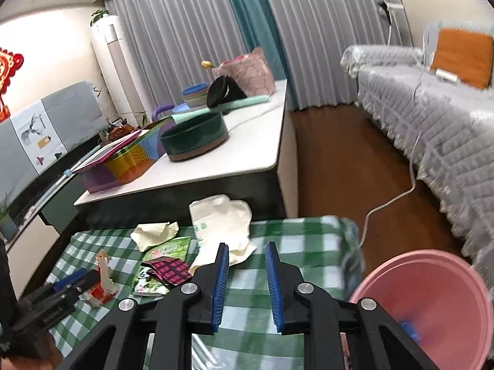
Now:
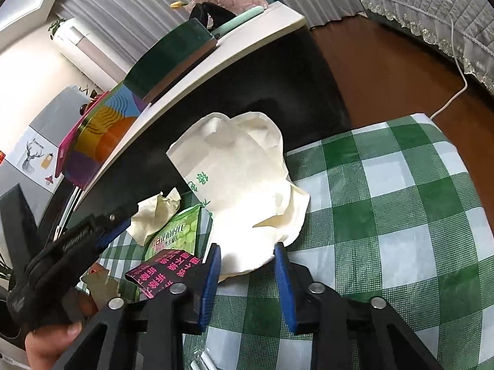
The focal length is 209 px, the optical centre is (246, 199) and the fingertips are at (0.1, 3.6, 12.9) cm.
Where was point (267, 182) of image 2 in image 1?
[237, 236]
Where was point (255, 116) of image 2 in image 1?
[241, 203]
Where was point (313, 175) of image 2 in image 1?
[258, 237]
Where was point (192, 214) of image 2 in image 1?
[185, 241]
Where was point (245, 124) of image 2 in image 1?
[236, 206]
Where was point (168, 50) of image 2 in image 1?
[196, 134]
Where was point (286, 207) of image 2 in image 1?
[240, 248]
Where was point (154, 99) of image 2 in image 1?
[177, 160]
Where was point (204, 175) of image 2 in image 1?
[205, 224]
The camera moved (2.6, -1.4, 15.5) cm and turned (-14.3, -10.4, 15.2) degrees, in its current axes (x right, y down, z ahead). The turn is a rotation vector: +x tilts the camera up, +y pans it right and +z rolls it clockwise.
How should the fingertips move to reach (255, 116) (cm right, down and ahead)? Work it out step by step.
Same point in image 1: (241, 203)
Lens distortion: too large to triangulate
Depth by eye ≈ 14.4 cm
Right of the camera ≈ 0.6 cm
Down from the camera ≈ -6.0 cm
From the fingertips = (right, down, depth) - fingertips = (0.6, -6.0, 14.4) - (0.1, 3.6, 12.9) = (0.5, -9.6, 1.5) cm
Between the fingers? no
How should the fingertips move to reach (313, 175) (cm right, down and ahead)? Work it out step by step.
Same point in image 1: (258, 237)
Lens distortion: too large to triangulate
Depth by eye ≈ 15.0 cm
Right of the camera ≈ 5.0 cm
Down from the camera ≈ -1.8 cm
From the fingertips = (right, down, depth) - fingertips = (5.0, -1.8, 15.0) - (0.1, 3.6, 12.9) = (4.9, -5.4, 2.1) cm
Between the fingers? no
